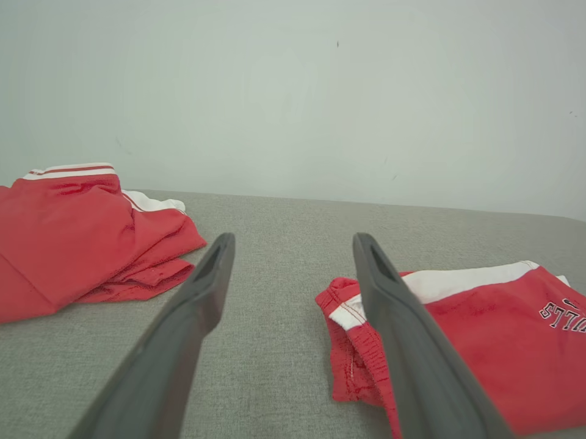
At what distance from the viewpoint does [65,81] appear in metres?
0.492

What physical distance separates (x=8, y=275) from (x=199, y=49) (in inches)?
17.23

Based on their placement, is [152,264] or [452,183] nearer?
[152,264]

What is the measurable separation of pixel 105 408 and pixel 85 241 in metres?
0.243

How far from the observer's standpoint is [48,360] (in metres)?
0.198

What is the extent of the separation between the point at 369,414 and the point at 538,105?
729mm

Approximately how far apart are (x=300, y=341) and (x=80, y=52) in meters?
0.577

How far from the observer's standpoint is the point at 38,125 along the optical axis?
0.520 meters

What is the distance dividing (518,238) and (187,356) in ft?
1.701

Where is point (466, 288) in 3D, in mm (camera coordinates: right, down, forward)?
(151, 60, 259)

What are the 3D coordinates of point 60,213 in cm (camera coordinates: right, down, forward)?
(-21.3, -0.6, 26.4)

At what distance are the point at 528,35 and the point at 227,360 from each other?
0.752 meters

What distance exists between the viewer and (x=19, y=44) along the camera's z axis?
0.457 m

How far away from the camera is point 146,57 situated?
0.490 m

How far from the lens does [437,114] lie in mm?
596

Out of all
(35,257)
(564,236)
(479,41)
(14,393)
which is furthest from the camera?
(479,41)

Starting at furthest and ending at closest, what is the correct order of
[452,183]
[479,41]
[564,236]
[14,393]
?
[452,183]
[479,41]
[564,236]
[14,393]

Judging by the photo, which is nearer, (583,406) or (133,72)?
(583,406)

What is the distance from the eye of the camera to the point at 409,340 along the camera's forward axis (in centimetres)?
6.6

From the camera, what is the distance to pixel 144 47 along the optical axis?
19.00 inches

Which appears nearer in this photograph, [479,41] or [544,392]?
[544,392]

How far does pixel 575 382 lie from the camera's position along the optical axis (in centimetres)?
20.1

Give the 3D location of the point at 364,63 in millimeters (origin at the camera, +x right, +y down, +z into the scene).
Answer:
(130, -286, 534)
